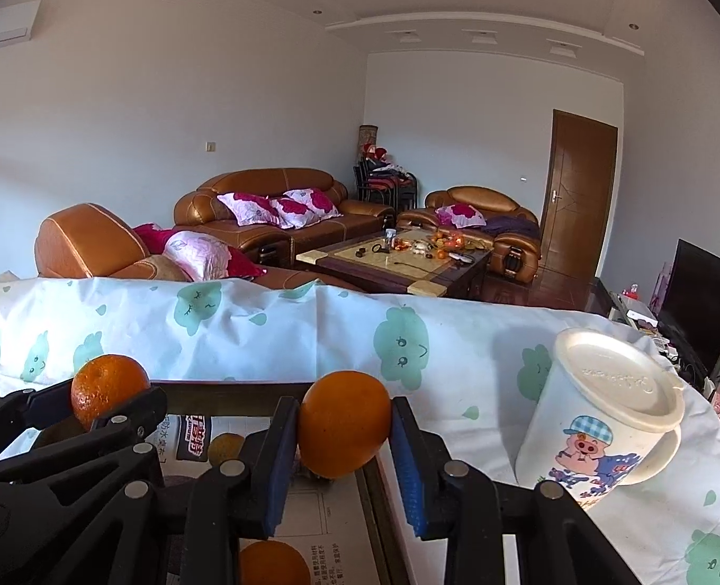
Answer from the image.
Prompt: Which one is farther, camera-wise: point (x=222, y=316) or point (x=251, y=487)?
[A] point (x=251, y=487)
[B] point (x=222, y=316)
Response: [B]

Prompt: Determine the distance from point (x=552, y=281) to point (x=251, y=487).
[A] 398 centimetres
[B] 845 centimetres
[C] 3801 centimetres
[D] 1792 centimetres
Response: [A]

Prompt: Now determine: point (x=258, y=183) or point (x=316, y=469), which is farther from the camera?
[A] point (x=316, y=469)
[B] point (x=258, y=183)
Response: [B]

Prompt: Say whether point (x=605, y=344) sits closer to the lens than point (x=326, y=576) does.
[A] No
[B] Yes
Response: [A]

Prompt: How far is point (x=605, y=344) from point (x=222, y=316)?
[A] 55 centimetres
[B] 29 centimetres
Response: [B]

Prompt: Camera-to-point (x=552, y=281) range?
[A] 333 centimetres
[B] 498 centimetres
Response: [A]

